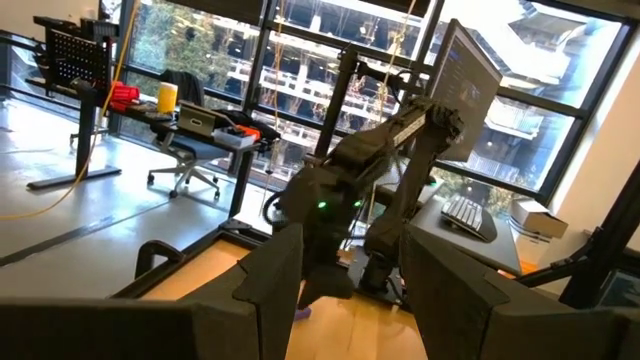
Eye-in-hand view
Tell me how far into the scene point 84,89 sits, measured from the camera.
2.00 metres

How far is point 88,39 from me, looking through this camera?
1.92 metres

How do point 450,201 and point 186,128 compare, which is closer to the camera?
point 450,201

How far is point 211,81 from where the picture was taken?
3.60 metres

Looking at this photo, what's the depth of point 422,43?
3.34 metres

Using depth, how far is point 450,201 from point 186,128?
1.62 metres

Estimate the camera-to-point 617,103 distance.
2.79 metres

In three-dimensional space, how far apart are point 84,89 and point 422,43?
2.99 metres

